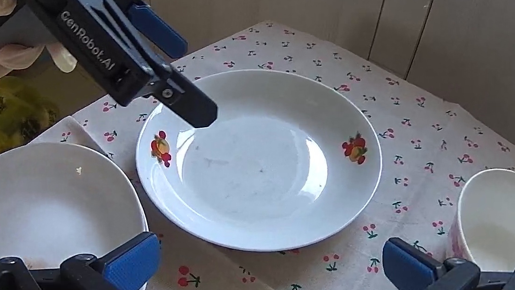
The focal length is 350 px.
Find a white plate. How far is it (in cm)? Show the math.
Location: (267, 179)
Edge pixels: (136, 160), (381, 160)
Size in pixels = 381 - 136 = 245 px
Actual size ~ 17.2 cm
Depth = focal length * actual size / size in pixels = 350 * 17.2 / 245 = 24.6 cm
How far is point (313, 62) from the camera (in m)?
0.379
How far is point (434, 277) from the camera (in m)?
0.090
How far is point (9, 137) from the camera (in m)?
0.860
